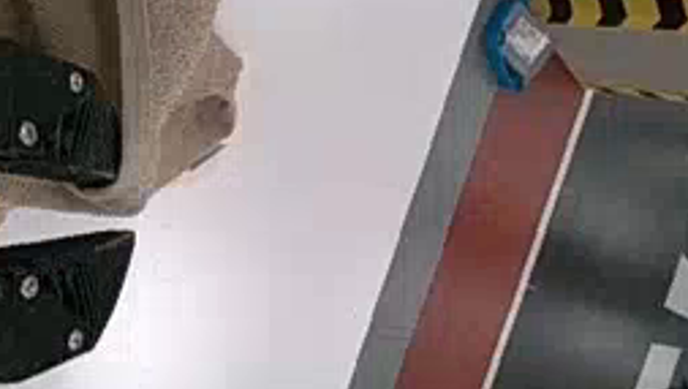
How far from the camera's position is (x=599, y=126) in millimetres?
3202

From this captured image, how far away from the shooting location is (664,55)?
2.213 meters

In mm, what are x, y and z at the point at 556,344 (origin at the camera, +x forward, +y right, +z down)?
(3591, 1290, 913)

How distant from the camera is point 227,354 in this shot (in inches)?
15.82

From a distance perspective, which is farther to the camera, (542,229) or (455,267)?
(542,229)

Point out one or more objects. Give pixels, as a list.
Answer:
- towel (183, 6)

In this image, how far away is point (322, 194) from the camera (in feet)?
1.436

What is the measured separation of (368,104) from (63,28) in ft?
0.870

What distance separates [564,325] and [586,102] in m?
1.428

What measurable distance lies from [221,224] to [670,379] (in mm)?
8386

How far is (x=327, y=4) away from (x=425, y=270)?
186.3cm

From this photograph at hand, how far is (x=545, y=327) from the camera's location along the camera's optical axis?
11.056 ft

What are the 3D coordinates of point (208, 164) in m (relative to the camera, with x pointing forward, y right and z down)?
(0.355, -0.082, -0.018)

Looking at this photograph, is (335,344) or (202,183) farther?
(335,344)

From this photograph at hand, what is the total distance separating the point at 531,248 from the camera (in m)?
2.905

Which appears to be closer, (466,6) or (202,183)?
(202,183)

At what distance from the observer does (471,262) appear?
8.076ft

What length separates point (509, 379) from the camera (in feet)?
10.351
